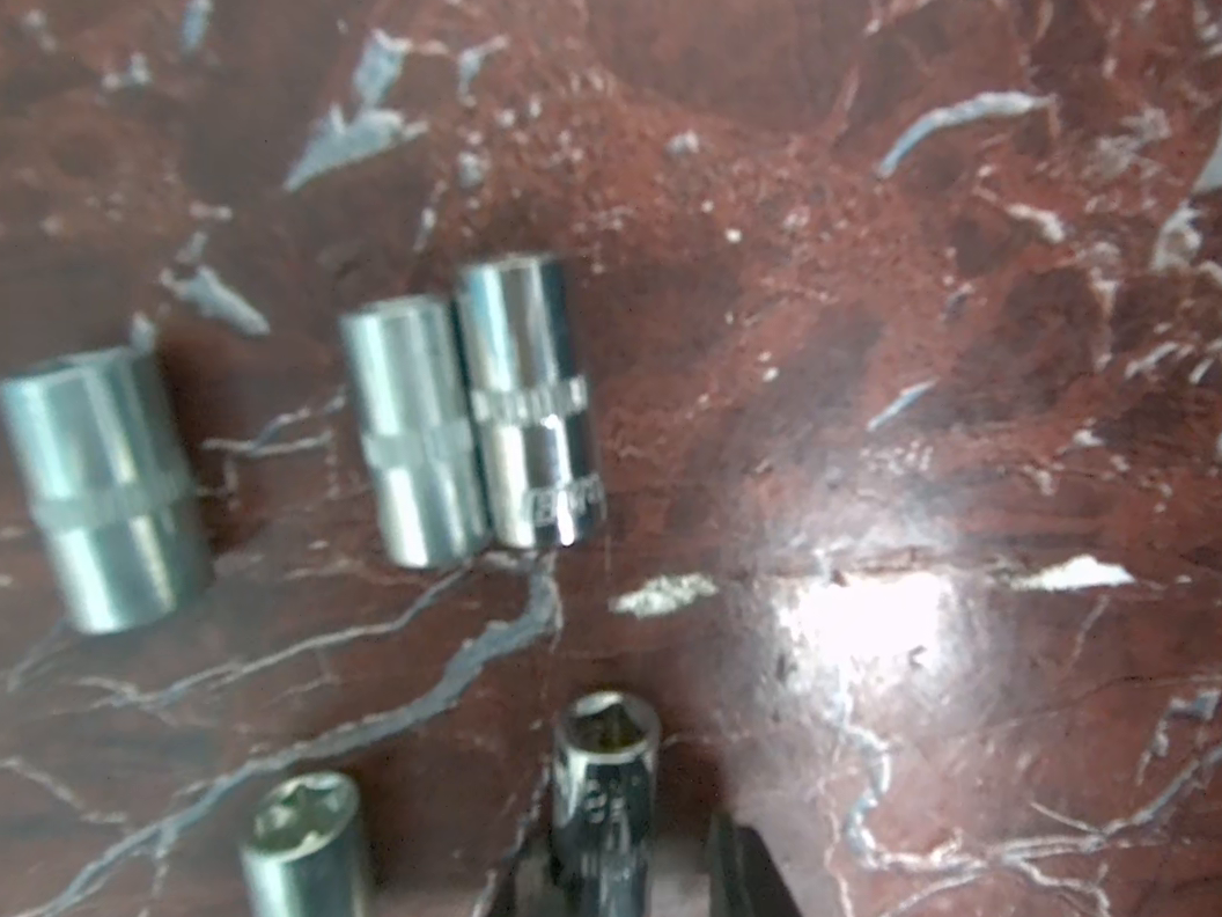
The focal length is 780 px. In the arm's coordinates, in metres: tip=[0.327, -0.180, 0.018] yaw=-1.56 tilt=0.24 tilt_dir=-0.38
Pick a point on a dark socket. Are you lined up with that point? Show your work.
Dark socket: pixel (604, 834)
Where the gripper would land: (639, 861)
Gap right in the image ≈ -0.005 m
Gap up in the image ≈ 0.009 m
Image right, in the arm's axes = (cos(yaw), sin(yaw)) = (cos(-1.56), sin(-1.56)) = (0.011, -1.000)
Image up, in the arm's axes = (-sin(yaw), cos(yaw)) = (1.000, 0.011)
Move = gap right × image right + gap up × image up = -0.005 × (0.011, -1.000) + 0.009 × (1.000, 0.011) = (0.009, 0.005) m
New position = tip + move = (0.327, -0.180) + (0.009, 0.005) = (0.336, -0.175) m
Distance to move = √(0.009² + 0.005²) = 0.010 m
Lined up (within 0.02 m)? 0.010 < 0.02, so yes
